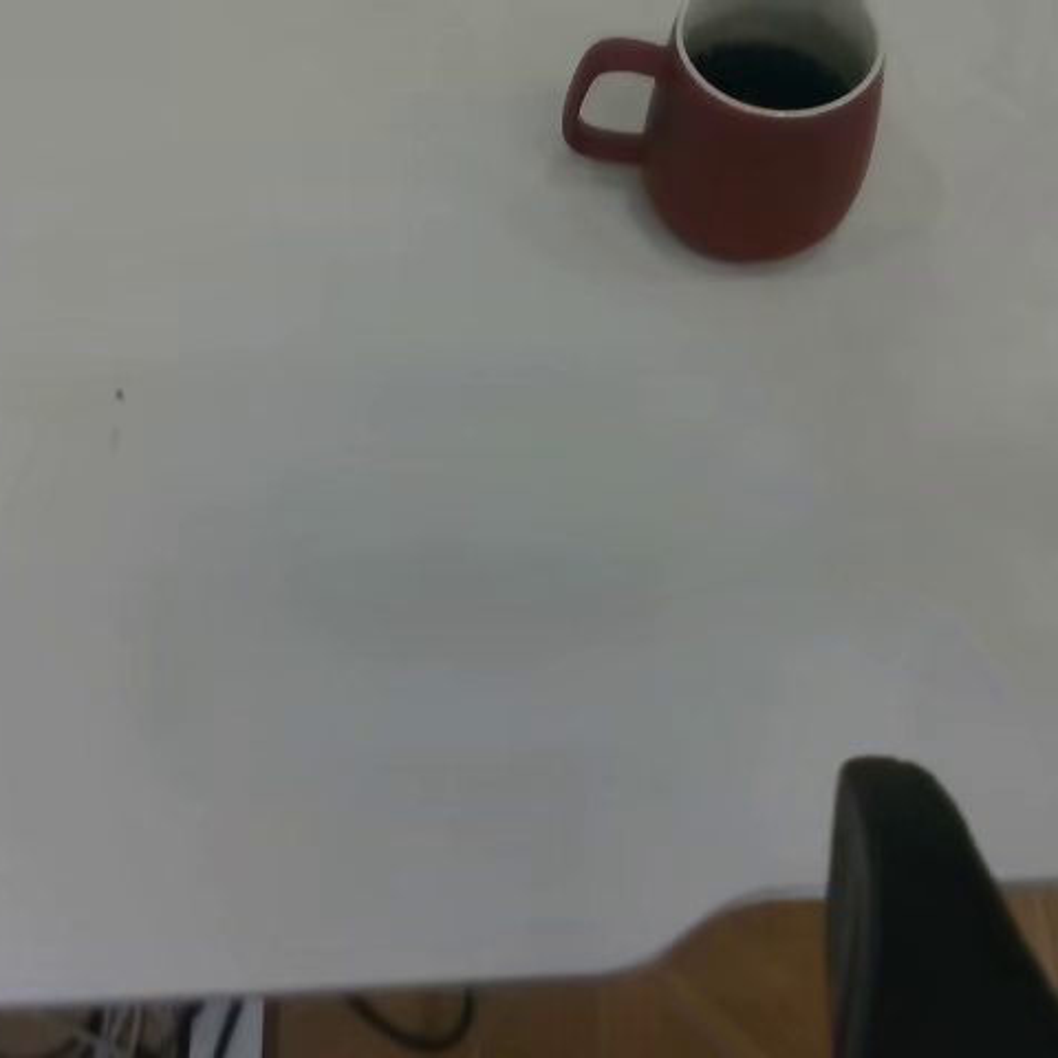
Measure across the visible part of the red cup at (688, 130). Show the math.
True size ~ 13.2 cm
Edge pixels: (563, 130), (873, 130)
Size in the image = 873 - 563 = 310 px
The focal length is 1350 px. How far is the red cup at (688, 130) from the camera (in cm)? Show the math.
Distance from the camera = focal length * true size / size in the image = 1350 * 13.2 / 310 = 57.5 cm
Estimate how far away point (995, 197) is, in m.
0.59
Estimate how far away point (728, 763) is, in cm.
48.3
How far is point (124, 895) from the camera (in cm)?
46.2
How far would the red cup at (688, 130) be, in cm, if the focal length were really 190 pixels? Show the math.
Distance from the camera = focal length * true size / size in the image = 190 * 13.2 / 310 = 8.1 cm
